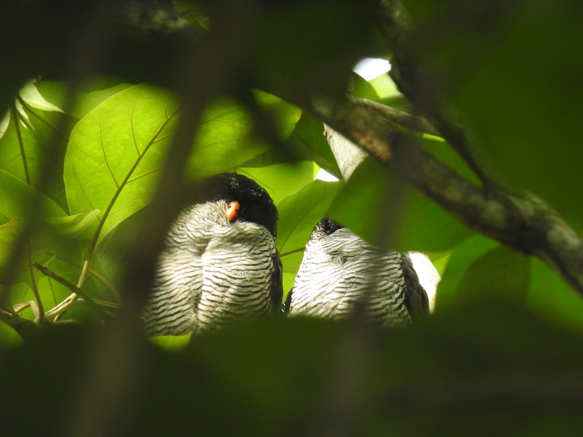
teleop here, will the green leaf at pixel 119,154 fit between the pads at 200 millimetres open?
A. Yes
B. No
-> A
